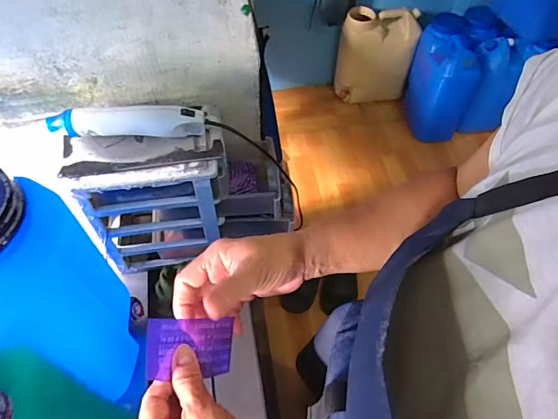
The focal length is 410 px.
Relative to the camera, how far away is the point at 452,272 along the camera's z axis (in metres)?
0.265

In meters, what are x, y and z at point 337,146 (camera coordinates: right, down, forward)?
(0.281, -0.301, 1.948)

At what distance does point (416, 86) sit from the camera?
5.626 ft

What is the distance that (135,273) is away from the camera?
79.0 centimetres

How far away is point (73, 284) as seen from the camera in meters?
0.459

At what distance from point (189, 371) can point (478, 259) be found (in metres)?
0.225

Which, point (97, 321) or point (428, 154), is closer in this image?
point (97, 321)

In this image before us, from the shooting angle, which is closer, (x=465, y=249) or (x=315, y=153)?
(x=465, y=249)

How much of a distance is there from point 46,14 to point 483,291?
596 mm

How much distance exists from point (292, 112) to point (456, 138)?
0.798 metres

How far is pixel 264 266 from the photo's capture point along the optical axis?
34.6 centimetres

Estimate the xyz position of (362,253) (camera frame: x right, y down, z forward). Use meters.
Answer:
(0.082, 0.043, 0.397)

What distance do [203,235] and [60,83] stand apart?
329 millimetres

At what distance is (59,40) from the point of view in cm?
56.9

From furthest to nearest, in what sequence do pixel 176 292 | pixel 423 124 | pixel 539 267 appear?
pixel 423 124 → pixel 176 292 → pixel 539 267

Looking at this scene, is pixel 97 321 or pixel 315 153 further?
pixel 315 153

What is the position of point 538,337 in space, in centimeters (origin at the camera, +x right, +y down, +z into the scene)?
(12.6, 6.2, 19.6)

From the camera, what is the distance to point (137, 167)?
2.011 ft

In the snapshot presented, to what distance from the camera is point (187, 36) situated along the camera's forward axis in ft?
1.986

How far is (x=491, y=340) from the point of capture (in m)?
0.224

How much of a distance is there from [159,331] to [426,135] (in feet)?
6.049

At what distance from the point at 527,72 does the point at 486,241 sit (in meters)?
0.148

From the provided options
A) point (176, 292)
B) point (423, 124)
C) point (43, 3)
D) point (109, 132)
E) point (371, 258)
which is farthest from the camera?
point (423, 124)
